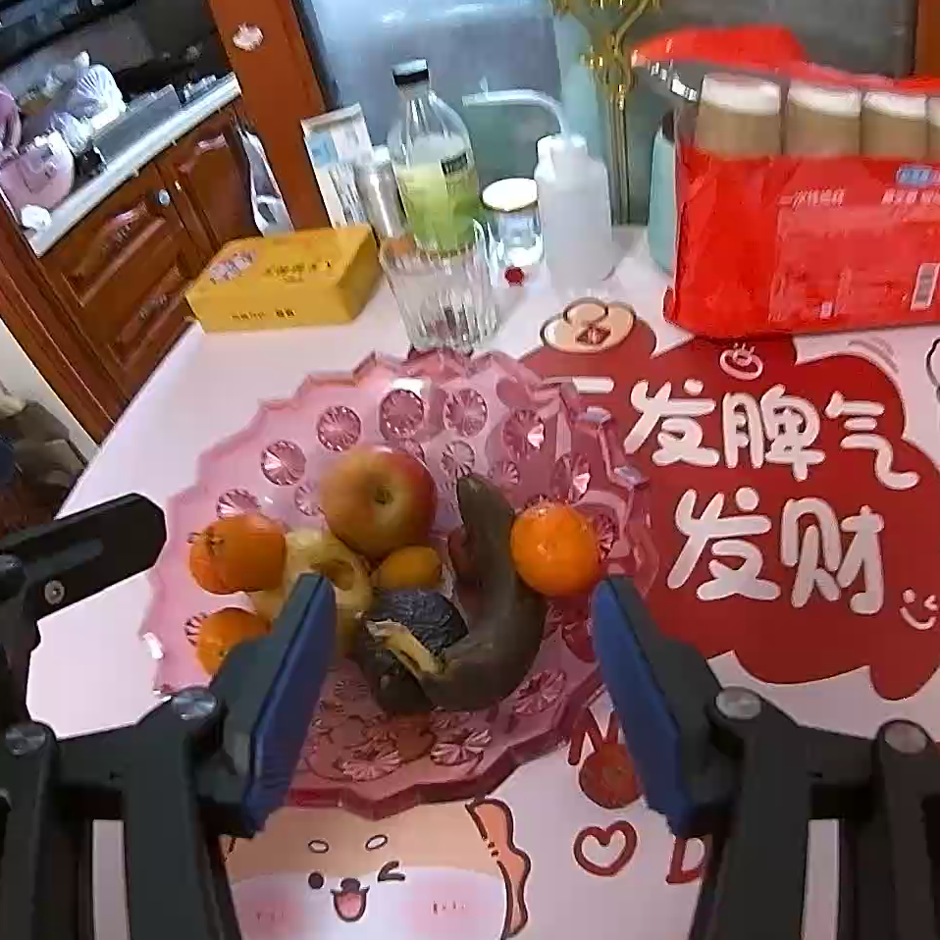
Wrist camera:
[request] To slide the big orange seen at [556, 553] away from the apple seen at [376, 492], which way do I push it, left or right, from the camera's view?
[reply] right
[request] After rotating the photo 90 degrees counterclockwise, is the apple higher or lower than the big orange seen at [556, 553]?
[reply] lower
